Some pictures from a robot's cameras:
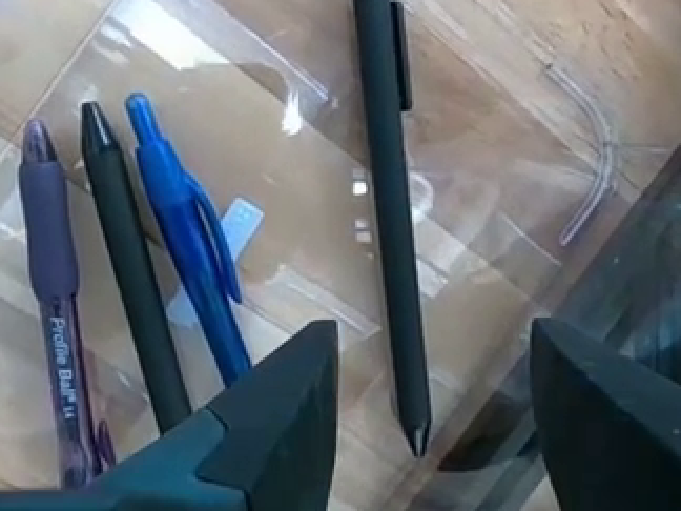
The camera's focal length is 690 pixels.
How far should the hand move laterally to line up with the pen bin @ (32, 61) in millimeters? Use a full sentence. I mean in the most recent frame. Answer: Centering the tool tip on the pen bin @ (32, 61) calls for a sideways translation of 101 mm to the left.
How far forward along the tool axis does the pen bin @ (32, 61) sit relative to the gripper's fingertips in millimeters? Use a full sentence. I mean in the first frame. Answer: Along the gripper's pointing direction, the pen bin @ (32, 61) lies ahead of the fingertips by 85 mm.
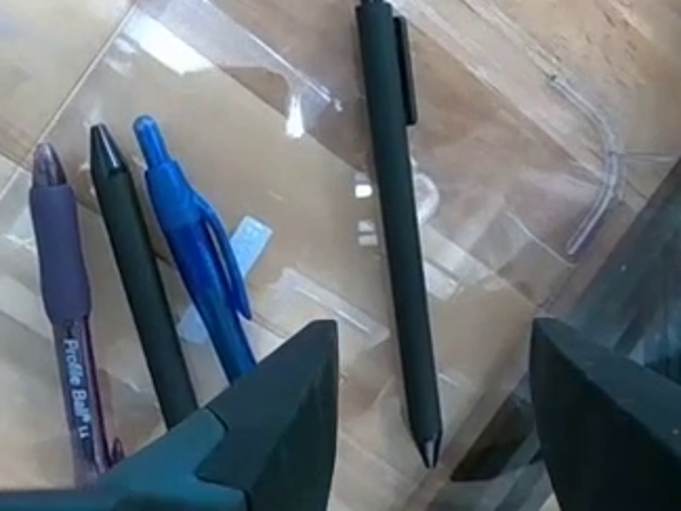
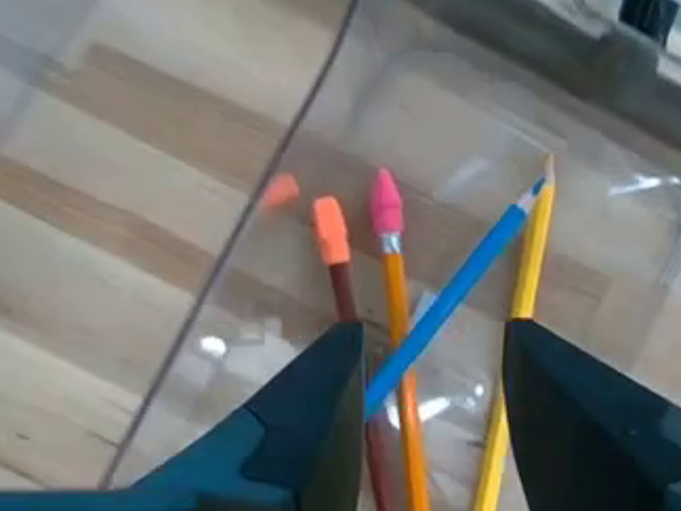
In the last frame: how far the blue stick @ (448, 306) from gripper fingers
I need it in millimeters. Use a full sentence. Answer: From the end effector fingertips to the blue stick @ (448, 306) it is 159 mm.
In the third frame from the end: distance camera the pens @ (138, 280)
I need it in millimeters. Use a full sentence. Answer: The distance between the camera and the pens @ (138, 280) comes out to 182 mm.
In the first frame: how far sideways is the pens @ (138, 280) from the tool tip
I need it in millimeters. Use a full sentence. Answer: For the fingers to line up with the pens @ (138, 280), the hand should shift 75 mm to the left.
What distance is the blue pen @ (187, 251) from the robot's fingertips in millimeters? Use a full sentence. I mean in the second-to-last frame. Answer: From the fingertips, the distance to the blue pen @ (187, 251) comes to 98 mm.
